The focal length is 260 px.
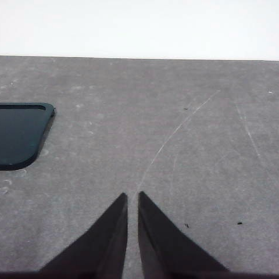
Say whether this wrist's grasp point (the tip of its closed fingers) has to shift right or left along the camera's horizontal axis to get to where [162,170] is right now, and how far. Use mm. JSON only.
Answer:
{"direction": "right", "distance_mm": 31}

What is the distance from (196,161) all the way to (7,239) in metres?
0.228

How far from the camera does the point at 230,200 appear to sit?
0.286 meters

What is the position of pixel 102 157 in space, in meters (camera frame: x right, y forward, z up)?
(-0.047, 0.336, -0.023)

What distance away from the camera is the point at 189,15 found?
0.651 m

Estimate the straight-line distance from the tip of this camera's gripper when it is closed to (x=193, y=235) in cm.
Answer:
14.7

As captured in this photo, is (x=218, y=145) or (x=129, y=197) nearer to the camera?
(x=129, y=197)

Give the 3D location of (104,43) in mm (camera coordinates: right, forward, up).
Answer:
(-90, 670, 246)

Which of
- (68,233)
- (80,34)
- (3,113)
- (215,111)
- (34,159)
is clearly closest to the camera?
(68,233)

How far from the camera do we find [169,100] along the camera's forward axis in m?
0.491

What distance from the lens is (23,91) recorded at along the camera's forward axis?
490mm

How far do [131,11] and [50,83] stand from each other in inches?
10.83

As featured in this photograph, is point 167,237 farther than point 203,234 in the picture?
No

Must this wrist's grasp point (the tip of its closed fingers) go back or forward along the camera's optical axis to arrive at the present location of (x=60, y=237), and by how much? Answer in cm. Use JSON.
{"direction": "forward", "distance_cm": 11.2}

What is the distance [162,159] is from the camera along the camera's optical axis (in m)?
0.340

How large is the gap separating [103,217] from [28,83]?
1.607 feet

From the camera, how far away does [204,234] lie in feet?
0.814

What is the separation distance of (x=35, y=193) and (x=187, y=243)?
0.776 ft

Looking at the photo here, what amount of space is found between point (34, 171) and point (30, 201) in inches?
1.95

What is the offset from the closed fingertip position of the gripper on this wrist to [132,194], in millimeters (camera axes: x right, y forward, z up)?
(-4, 161, -31)

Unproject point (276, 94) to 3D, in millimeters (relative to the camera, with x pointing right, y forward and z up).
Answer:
(276, 541, 90)

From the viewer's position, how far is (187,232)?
0.813ft

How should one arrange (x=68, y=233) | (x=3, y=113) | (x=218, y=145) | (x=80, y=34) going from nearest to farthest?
1. (x=68, y=233)
2. (x=218, y=145)
3. (x=3, y=113)
4. (x=80, y=34)

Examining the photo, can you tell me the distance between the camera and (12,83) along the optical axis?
51.3cm

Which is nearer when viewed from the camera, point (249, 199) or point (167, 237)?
point (167, 237)

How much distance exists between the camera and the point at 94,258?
0.234 feet

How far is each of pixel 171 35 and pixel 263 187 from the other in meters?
0.489
